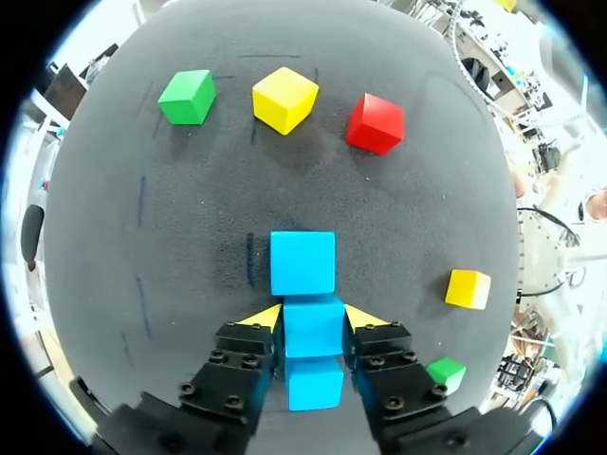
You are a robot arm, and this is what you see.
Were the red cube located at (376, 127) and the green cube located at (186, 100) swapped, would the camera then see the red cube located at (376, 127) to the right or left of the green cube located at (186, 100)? Left.
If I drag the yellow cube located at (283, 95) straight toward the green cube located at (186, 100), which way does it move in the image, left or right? Left.
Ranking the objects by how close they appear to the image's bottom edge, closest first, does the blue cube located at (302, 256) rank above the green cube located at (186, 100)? Yes.
